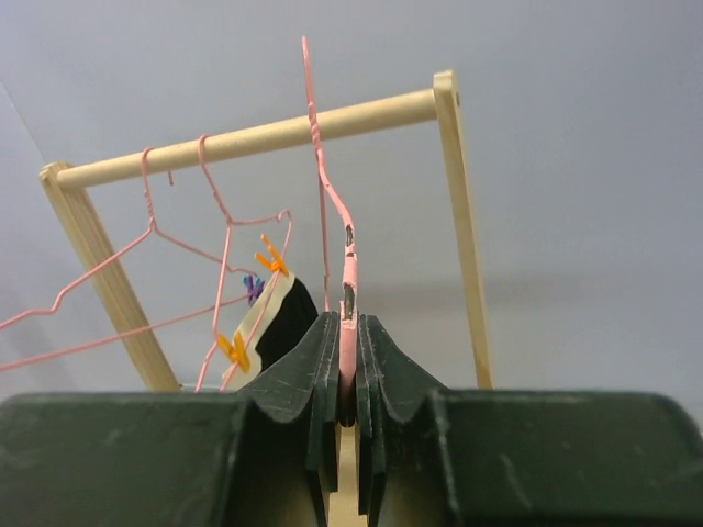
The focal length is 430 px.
> Of the spot at (300, 144) and the spot at (616, 258), which is a longer way from the camera?
The spot at (616, 258).
> Looking at this photo, would you say the spot at (633, 479) is nearer to the camera than the spot at (247, 32)?
Yes.
> distance from camera to the spot at (332, 288), in millimeters?
Approximately 798 millimetres.
